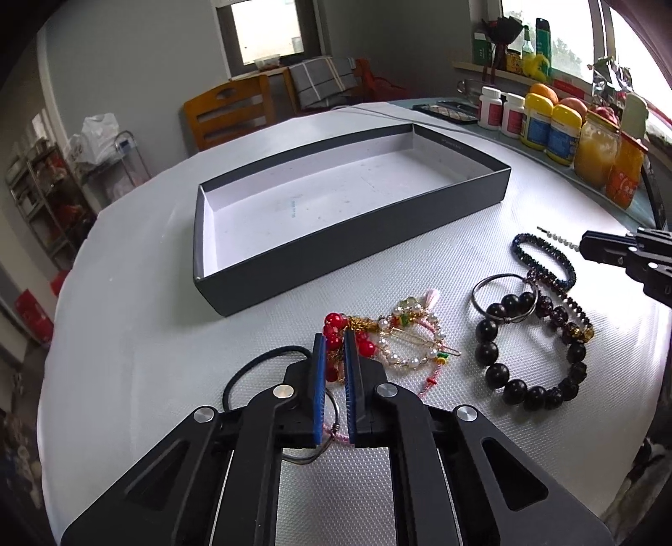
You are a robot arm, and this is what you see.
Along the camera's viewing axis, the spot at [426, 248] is 8 inches out.
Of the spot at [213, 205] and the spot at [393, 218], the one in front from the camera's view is the spot at [393, 218].
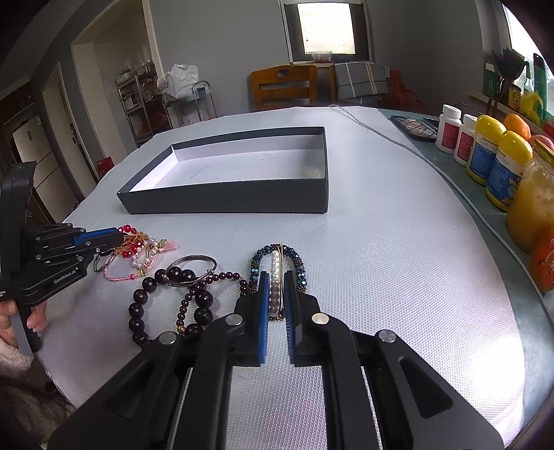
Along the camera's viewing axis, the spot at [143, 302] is 6 inches out.
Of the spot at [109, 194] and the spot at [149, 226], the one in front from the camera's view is the spot at [149, 226].
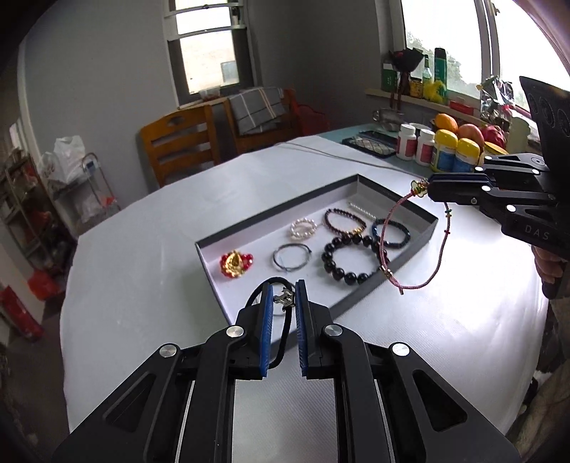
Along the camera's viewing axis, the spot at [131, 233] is 15 inches out.
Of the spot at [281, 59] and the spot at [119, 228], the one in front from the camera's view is the spot at [119, 228].
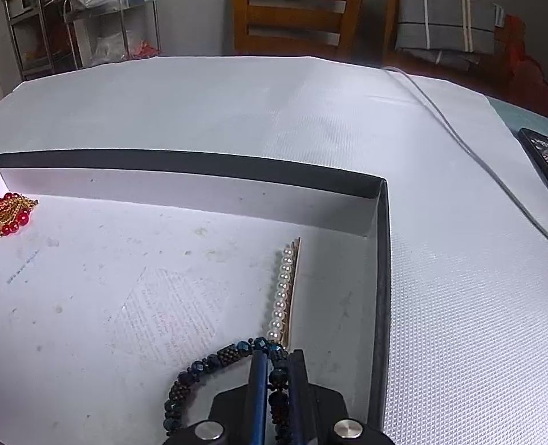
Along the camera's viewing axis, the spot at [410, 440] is 4 inches out.
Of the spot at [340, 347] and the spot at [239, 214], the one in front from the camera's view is the spot at [340, 347].
